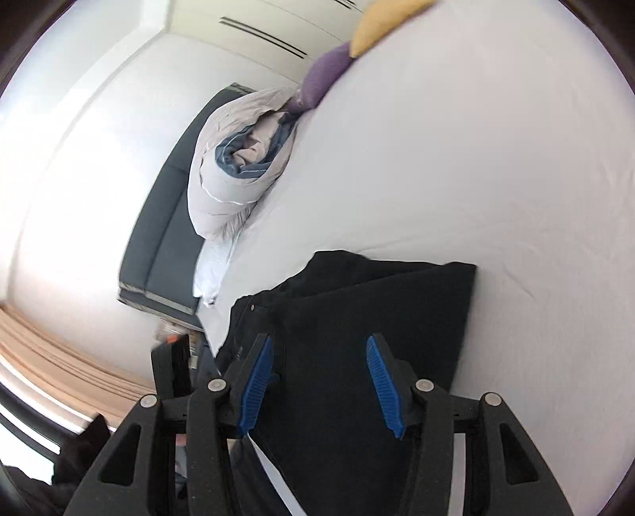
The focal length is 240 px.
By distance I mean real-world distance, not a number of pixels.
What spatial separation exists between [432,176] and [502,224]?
0.092 m

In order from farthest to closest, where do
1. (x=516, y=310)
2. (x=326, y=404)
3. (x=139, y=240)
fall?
(x=139, y=240) > (x=326, y=404) > (x=516, y=310)

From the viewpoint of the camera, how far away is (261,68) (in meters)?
1.745

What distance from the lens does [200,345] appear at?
1380mm

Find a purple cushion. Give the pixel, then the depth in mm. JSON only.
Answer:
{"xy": [326, 75], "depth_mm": 750}

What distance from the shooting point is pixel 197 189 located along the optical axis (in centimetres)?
83.0

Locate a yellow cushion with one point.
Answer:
(380, 24)

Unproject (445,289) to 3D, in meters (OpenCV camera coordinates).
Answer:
(0.086, 0.012, 0.146)

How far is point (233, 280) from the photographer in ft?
2.643

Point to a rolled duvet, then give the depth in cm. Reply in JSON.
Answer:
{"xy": [237, 167], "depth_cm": 74.6}

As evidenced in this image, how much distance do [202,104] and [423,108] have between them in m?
2.098

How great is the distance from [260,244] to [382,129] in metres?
0.439

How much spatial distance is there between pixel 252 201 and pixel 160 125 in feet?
4.751

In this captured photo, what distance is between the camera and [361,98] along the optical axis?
43.7 centimetres

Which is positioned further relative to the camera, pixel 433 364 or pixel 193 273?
pixel 193 273

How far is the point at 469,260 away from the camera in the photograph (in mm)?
139

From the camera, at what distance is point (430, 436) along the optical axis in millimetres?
49

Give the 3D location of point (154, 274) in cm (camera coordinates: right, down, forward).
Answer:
(-105.9, 1.6, 132.0)

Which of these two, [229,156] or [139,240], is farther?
[139,240]

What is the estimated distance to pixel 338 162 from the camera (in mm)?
396
